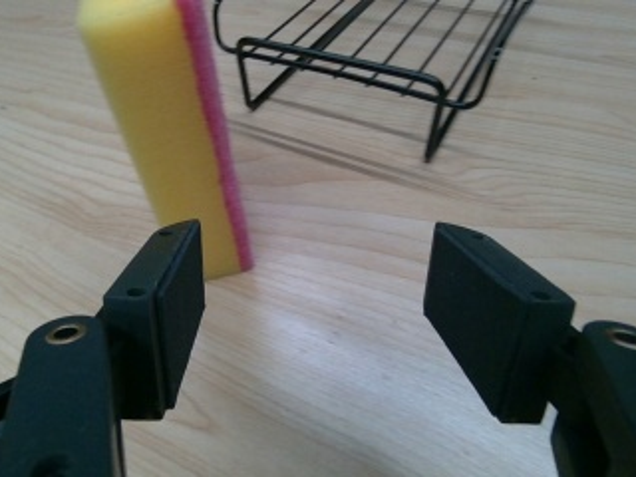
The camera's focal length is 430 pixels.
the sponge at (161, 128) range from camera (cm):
11.9
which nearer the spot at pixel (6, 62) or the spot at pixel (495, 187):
spot at pixel (495, 187)
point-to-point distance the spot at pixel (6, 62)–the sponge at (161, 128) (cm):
28.8
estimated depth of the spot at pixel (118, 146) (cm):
23.7
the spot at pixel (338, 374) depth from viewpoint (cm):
15.3
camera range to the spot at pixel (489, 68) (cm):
27.1
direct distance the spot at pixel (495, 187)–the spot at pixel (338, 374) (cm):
11.9
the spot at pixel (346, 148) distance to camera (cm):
23.0
